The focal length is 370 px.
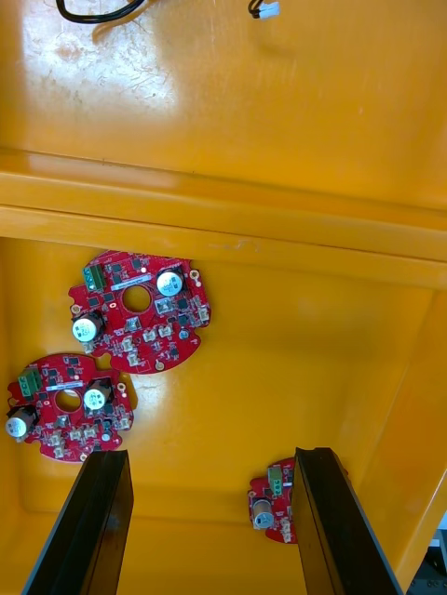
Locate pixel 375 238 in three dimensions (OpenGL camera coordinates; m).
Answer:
(0.079, 0.025, -0.179)

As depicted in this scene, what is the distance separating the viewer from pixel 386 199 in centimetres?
23.6

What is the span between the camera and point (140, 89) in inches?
8.24

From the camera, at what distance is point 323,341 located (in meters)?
0.272

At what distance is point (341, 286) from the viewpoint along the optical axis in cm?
25.7

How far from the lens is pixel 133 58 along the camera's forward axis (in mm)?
203

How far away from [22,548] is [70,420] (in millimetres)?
128

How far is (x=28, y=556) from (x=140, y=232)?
0.987 ft

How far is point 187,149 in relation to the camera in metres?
0.222

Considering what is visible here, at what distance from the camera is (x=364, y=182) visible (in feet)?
0.761

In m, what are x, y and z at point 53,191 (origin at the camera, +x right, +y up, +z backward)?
(-0.073, 0.044, -0.166)

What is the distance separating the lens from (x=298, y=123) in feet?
0.716

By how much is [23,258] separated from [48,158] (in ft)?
0.233

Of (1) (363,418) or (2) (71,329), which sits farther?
(1) (363,418)

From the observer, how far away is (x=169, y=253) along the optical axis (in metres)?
0.179

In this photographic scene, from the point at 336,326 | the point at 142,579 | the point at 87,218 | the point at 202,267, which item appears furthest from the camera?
the point at 142,579

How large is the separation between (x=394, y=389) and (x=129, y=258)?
22.8cm

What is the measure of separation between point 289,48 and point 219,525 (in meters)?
0.381

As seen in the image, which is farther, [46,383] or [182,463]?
[182,463]

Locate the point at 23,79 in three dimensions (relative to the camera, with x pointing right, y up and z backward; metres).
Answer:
(-0.108, 0.119, -0.205)

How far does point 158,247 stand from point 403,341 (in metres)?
0.204

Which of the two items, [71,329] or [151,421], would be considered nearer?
[71,329]

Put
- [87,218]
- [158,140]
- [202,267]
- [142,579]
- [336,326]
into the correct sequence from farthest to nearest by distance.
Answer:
1. [142,579]
2. [336,326]
3. [202,267]
4. [158,140]
5. [87,218]
